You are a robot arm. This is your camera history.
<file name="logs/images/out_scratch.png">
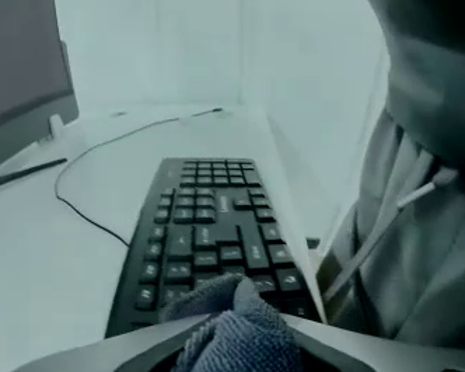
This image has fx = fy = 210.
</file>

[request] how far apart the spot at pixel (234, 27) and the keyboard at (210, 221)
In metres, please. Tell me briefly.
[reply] approx 0.705 meters
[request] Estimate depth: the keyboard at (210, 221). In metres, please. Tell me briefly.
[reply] Roughly 0.187 meters.
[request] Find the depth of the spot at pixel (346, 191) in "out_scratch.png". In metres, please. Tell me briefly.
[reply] 0.916 meters.
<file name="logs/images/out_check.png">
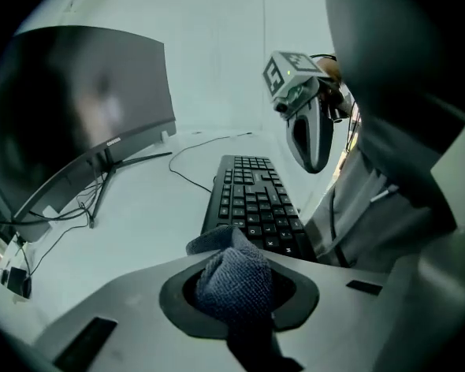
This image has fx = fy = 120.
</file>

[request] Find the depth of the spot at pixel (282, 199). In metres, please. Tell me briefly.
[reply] Close to 0.182 meters.
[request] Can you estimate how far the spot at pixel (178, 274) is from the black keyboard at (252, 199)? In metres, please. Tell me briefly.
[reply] Somewhere around 0.142 meters.
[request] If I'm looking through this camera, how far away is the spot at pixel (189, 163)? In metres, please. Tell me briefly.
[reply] Close to 0.344 meters.
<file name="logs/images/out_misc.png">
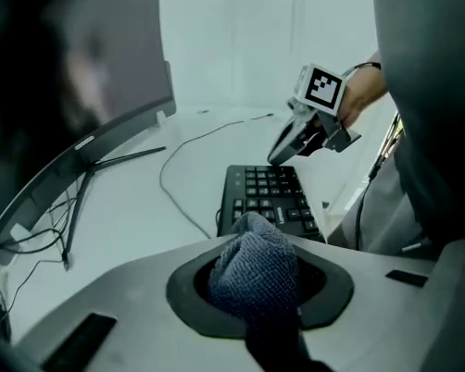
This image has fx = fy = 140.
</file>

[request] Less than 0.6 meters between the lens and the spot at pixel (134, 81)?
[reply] yes
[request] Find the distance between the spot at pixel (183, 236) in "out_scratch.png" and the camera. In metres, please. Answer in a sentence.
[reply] Its depth is about 0.168 meters.
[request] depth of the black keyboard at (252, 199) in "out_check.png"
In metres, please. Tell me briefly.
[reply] Around 0.183 meters.
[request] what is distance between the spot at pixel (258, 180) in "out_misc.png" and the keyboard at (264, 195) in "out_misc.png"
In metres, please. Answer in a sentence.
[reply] The distance is about 0.034 meters.
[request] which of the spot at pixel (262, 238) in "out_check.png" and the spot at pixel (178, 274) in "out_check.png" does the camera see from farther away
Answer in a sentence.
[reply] The spot at pixel (262, 238) in "out_check.png" is the more distant one.
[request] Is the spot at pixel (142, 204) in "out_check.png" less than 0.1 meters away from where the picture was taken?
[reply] no
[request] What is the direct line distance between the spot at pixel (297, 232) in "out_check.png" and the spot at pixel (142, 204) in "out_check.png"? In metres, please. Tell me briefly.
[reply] Somewhere around 0.273 meters.
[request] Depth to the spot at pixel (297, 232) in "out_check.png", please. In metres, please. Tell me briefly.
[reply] Approximately 0.133 meters.
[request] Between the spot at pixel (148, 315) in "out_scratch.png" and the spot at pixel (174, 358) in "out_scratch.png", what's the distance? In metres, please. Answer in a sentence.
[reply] The distance is about 0.064 meters.
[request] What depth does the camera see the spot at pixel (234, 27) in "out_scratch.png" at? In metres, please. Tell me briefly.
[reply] About 0.622 meters.
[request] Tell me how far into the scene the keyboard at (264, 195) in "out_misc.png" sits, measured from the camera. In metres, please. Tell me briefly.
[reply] 0.210 meters.
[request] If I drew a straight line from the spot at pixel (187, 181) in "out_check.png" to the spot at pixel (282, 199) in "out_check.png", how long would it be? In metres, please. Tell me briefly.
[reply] Just about 0.205 meters.
